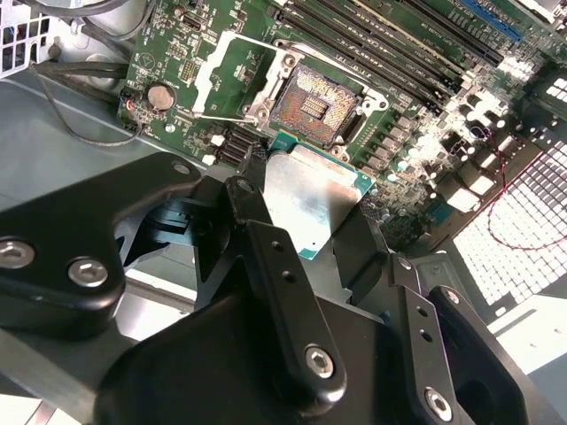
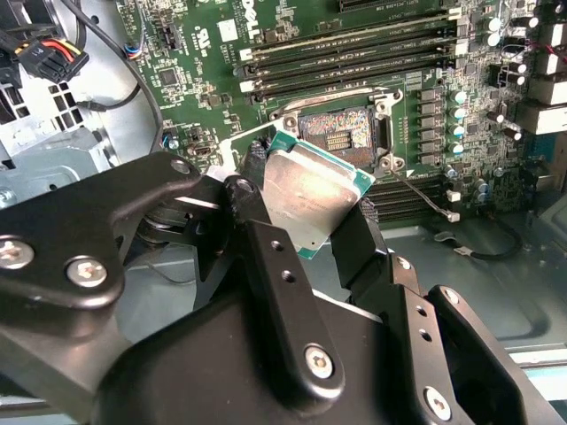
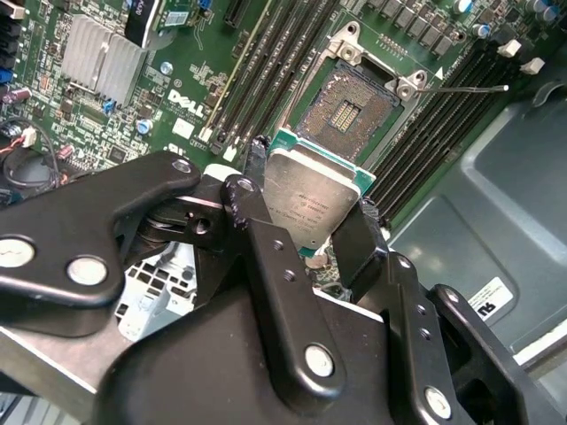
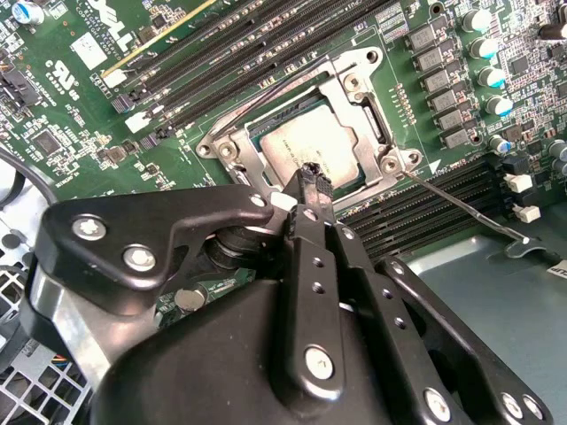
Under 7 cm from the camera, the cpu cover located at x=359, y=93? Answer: nope
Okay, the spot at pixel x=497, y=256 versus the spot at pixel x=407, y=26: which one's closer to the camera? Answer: That would be the spot at pixel x=407, y=26.
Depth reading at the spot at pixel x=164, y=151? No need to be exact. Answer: Around 19 cm.
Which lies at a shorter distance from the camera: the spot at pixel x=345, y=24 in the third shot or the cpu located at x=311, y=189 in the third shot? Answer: The cpu located at x=311, y=189 in the third shot, it seems.
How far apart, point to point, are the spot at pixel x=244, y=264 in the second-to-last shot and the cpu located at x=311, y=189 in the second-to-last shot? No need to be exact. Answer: They're about 6 cm apart.
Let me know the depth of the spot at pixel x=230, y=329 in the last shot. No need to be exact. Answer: 7 cm.
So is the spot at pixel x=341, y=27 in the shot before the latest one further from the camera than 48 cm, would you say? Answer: nope
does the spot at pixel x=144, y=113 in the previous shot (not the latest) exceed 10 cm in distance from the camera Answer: yep
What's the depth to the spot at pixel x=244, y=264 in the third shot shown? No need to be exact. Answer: 9 cm, roughly.
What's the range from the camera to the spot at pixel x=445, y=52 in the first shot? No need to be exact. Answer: Estimated at 26 cm.
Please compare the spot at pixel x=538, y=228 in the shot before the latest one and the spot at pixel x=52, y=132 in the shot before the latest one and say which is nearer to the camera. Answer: The spot at pixel x=538, y=228 in the shot before the latest one is nearer the lens.
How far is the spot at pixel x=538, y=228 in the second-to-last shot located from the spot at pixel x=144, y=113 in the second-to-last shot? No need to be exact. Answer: Looks like 25 cm.
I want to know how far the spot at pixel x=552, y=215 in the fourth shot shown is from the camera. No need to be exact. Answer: It's roughly 19 cm from the lens.
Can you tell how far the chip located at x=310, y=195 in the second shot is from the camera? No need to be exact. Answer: 15 cm.
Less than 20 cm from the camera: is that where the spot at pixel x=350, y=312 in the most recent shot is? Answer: yep
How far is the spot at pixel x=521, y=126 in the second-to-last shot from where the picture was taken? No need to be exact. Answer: The camera is 23 cm from the spot at pixel x=521, y=126 in the second-to-last shot.
